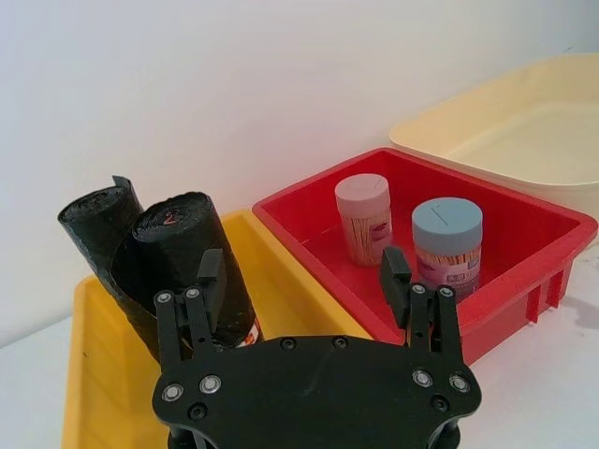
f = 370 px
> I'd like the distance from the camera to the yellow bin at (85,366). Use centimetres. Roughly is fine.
24 centimetres.
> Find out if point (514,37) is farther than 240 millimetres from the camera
Yes.
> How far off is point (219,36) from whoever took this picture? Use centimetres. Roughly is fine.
37 centimetres.
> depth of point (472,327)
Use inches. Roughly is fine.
8 inches.
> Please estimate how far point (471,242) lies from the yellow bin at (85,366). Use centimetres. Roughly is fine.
28 centimetres.
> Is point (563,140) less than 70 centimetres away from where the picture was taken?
Yes.
